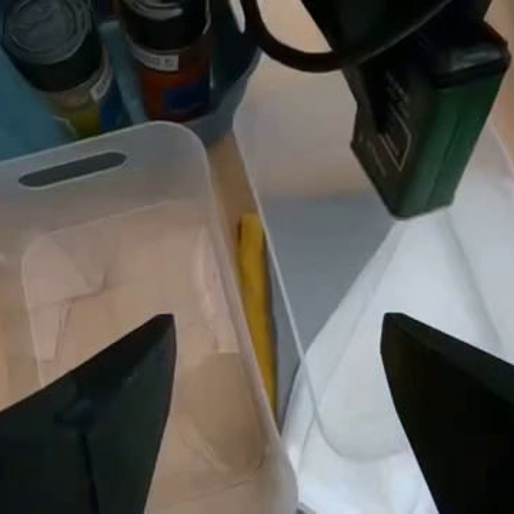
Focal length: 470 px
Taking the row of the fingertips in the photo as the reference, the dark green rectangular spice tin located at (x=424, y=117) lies above it.
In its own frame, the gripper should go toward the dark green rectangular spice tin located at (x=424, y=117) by 6.5 centimetres to the right and 4.3 centimetres up.
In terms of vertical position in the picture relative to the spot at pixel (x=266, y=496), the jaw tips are further up.
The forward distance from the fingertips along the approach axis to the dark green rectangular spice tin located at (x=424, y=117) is 9.6 centimetres.
